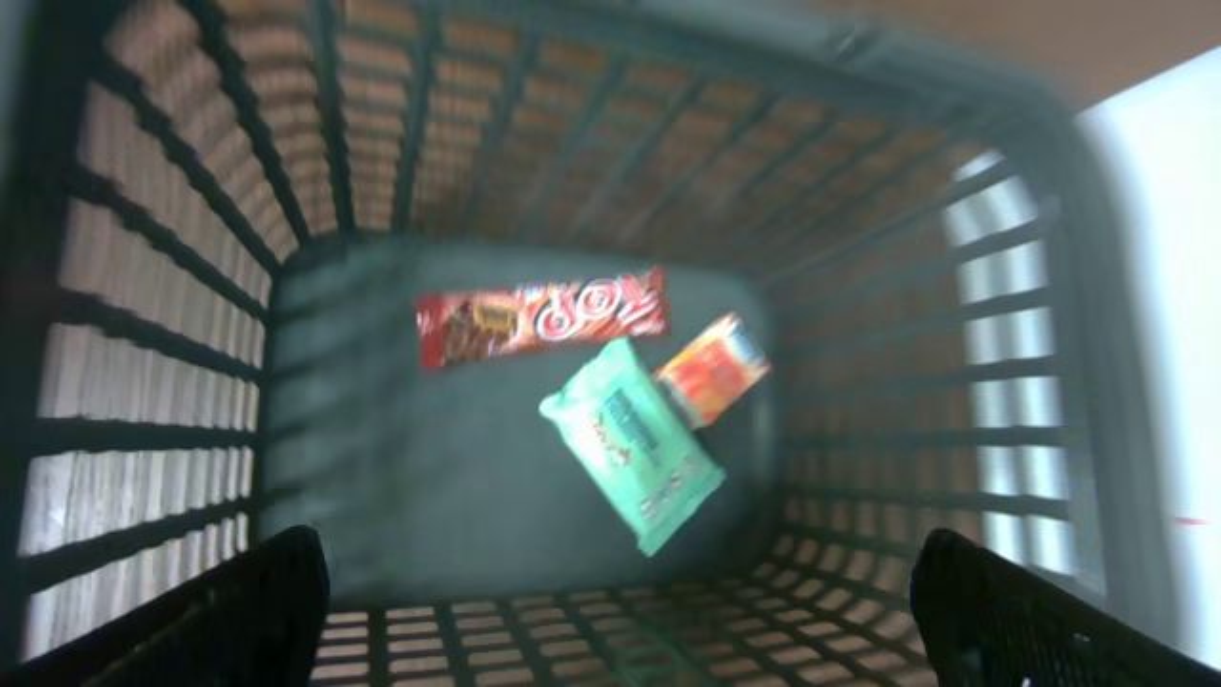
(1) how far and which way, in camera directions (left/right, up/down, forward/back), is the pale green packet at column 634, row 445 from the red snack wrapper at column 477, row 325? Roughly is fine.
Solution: right by 10 centimeters, then down by 8 centimeters, then forward by 2 centimeters
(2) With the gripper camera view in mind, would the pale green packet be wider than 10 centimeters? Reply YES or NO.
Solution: NO
